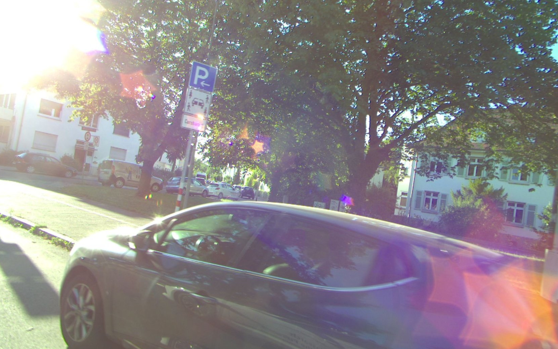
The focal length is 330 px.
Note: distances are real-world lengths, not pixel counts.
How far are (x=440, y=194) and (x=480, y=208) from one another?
431cm

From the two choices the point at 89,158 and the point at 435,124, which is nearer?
the point at 435,124

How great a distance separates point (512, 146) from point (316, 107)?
701 centimetres

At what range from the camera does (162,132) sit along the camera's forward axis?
17308 mm

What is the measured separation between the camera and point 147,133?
1613cm

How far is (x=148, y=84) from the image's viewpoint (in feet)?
41.9

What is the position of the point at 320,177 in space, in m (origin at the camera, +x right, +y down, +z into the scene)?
(2.80, 0.18, 22.39)

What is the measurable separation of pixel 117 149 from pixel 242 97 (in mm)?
29036

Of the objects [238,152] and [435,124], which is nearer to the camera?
[435,124]

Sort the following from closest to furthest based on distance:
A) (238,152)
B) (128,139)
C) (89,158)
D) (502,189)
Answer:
(238,152)
(502,189)
(89,158)
(128,139)

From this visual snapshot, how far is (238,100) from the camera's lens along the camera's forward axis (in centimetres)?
1068

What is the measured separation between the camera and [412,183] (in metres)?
31.3

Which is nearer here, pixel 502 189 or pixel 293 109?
pixel 293 109

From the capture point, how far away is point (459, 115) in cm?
651

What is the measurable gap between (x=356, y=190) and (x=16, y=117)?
3044 cm

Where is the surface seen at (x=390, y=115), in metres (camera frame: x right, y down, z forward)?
(3.19, -1.63, 9.50)

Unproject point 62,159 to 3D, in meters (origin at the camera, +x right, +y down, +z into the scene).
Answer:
(-19.12, -1.25, 30.01)

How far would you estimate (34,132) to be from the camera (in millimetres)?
29188

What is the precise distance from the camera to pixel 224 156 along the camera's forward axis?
2373 centimetres

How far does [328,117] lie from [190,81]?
7404mm

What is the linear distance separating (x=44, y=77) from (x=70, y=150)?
22.5m

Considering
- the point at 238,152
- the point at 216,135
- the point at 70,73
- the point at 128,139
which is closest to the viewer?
the point at 70,73

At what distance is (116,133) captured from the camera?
3497cm
